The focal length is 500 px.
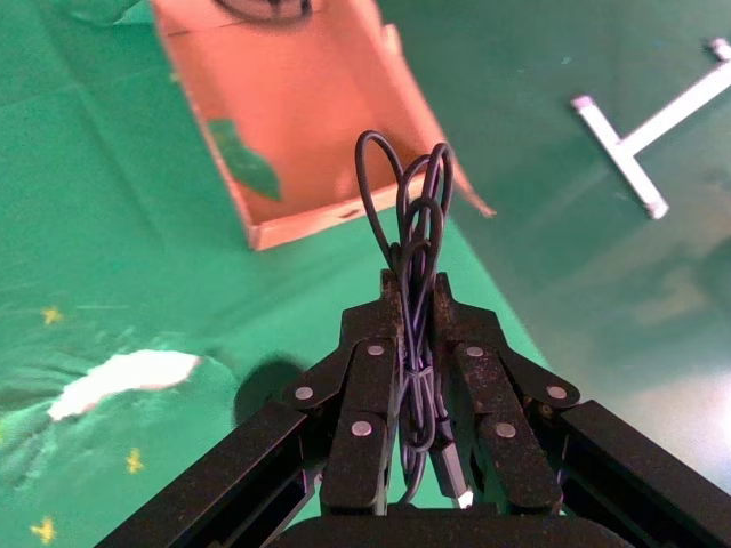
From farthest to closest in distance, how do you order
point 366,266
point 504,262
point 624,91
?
point 624,91 → point 504,262 → point 366,266

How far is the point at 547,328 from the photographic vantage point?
4.269 ft

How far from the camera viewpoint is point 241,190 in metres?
0.450

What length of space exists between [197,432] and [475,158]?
1214 millimetres

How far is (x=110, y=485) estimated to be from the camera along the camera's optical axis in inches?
13.83

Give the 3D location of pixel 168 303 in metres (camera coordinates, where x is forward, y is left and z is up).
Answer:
(0.401, 0.157, -0.023)

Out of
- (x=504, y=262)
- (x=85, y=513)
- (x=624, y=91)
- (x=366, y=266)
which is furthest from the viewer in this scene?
(x=624, y=91)

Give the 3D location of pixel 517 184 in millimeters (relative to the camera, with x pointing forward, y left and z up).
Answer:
(1423, -440, 258)

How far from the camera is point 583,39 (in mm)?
1691

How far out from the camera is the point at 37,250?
0.389 metres

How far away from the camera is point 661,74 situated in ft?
5.710

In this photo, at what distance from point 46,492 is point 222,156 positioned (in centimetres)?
29.2

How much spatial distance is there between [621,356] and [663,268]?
0.339 m

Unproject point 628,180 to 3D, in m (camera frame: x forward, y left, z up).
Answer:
(1.539, -0.829, 0.293)

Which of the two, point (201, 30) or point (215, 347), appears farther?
point (201, 30)

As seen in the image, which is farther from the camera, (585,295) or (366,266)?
(585,295)

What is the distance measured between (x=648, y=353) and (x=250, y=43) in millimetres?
1319

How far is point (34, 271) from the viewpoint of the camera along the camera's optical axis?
383 mm

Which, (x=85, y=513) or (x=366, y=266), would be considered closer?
(x=85, y=513)

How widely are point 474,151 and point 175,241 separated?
1154 mm

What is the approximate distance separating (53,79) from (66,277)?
0.603 ft

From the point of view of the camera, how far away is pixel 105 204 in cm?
41.4

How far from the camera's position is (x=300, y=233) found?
1.433 feet
